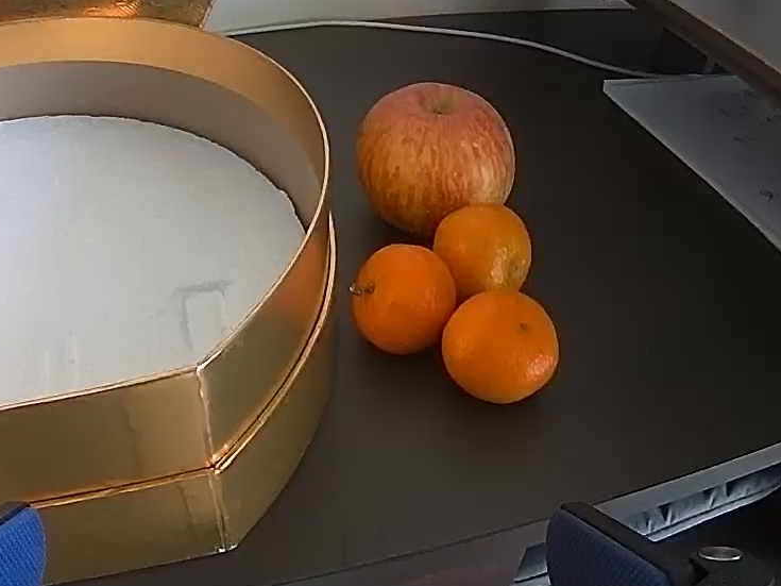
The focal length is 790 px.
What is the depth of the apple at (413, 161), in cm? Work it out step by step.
True size ≈ 7.3 cm
Edge pixels: (362, 186), (503, 120)
Apparent size = √((503 − 362)² + (186 − 120)²) = 156 px
Distance from the camera = focal length × true size ÷ apparent size = 790 × 7.3 ÷ 156 = 37.0 cm
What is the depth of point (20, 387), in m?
0.30
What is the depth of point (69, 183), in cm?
40.2
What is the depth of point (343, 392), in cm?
30.9
